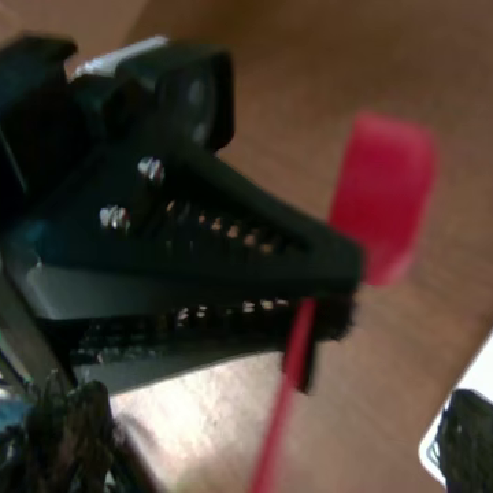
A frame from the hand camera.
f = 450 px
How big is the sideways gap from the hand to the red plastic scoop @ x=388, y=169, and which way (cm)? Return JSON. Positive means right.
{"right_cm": 2.8}
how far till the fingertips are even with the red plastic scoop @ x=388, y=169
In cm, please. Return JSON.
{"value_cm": 4.5}
